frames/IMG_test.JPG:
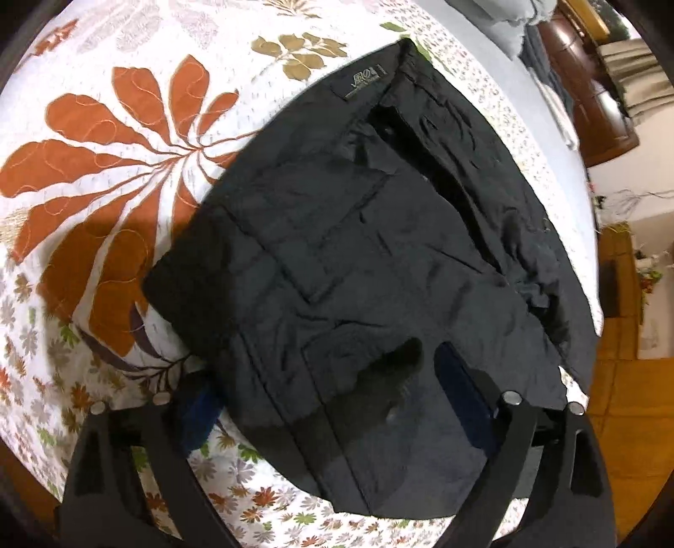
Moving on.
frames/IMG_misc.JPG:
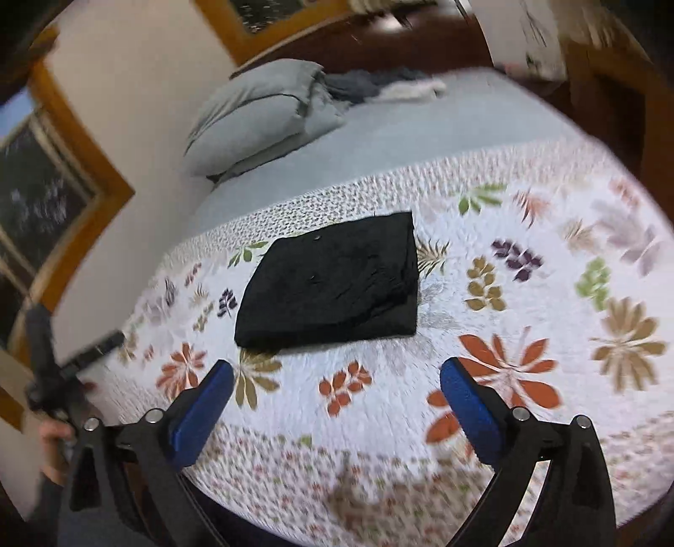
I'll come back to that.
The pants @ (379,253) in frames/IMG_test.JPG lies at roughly 5.0in from the camera.
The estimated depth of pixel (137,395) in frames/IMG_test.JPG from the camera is 2.9in.
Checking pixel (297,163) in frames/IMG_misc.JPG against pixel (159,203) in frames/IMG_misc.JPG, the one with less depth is pixel (297,163) in frames/IMG_misc.JPG.
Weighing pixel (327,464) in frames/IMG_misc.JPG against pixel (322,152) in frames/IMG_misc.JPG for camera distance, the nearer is pixel (327,464) in frames/IMG_misc.JPG.
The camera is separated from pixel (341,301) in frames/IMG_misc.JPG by 14.8in.
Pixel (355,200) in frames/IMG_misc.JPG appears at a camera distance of 25.4in.
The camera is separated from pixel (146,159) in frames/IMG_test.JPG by 3.3in.
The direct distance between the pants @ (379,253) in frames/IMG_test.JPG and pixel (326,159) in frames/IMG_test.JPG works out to 2.1in.
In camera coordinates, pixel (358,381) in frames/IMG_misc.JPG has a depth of 13.6in.
